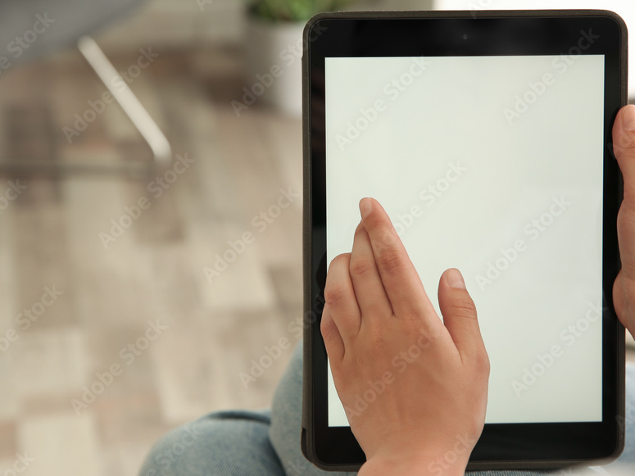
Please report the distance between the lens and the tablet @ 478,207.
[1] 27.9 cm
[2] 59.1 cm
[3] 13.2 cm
[2]
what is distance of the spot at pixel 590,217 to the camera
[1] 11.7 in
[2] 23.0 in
[2]
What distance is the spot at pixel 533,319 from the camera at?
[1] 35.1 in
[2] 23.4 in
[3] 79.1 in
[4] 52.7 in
[2]
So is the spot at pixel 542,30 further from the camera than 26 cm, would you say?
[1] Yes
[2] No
[1]
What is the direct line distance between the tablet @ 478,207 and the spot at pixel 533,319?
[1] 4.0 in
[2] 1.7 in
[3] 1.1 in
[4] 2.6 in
[4]
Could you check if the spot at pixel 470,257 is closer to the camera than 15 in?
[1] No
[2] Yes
[1]
